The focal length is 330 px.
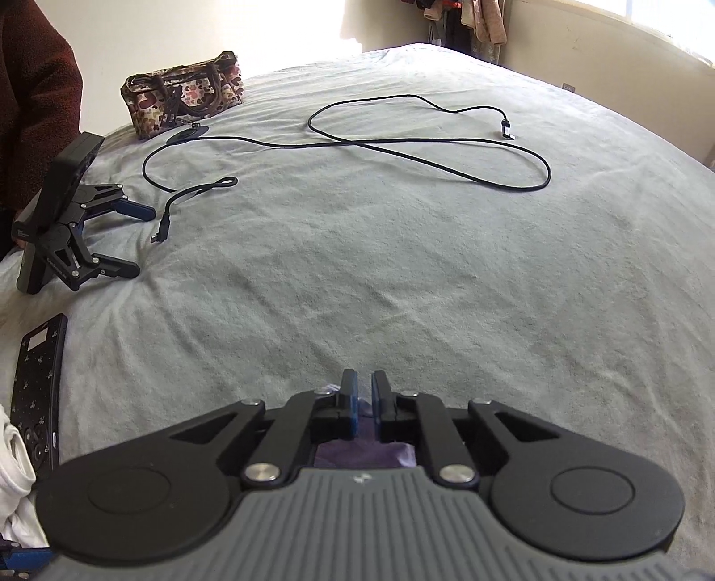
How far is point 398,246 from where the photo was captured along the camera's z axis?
10.52 inches

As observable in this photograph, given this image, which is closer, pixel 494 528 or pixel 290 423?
pixel 494 528

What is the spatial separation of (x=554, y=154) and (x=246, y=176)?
0.441 m

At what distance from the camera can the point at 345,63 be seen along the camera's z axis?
0.881 meters

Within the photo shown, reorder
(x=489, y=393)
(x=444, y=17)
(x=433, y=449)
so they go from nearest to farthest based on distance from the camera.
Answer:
(x=433, y=449), (x=489, y=393), (x=444, y=17)

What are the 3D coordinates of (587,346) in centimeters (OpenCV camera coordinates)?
(16.4, 3.5, 19.7)

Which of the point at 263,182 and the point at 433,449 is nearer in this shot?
the point at 433,449

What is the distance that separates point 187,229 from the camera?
299 millimetres

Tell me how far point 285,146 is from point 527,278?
13.64 inches

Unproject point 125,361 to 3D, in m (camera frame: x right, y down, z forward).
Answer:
(-0.171, 0.046, 0.196)

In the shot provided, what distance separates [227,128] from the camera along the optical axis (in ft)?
1.634

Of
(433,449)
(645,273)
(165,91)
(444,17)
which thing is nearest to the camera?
(433,449)

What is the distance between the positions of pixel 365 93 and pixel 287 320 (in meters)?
0.577

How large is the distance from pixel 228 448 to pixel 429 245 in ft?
0.767

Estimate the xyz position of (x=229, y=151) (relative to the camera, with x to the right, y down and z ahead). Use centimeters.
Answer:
(-18.8, -21.2, 42.4)

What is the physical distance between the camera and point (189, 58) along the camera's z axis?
41.81 inches

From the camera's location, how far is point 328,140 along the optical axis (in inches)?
16.56

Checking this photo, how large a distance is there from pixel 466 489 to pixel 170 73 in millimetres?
829

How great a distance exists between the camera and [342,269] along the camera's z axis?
0.824ft

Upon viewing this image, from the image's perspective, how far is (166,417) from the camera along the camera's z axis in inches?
6.79

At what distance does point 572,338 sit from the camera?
0.203 metres

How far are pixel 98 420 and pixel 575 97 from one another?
1303 mm

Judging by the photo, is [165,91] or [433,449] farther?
[165,91]
